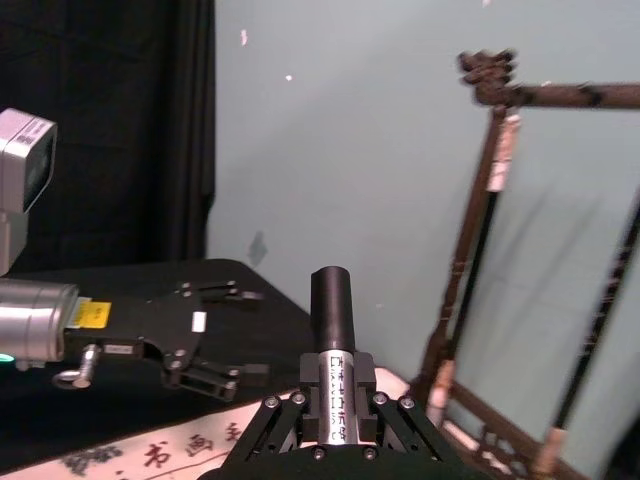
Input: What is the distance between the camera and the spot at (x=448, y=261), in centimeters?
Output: around 44.8 centimeters
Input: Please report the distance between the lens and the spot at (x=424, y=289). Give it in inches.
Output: around 18.6 inches
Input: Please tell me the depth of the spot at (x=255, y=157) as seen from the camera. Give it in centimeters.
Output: around 77.0 centimeters
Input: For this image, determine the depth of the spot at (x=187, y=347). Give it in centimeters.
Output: around 30.6 centimeters
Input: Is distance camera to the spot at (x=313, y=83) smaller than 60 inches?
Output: yep
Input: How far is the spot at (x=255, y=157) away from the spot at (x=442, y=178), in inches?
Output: around 16.7 inches
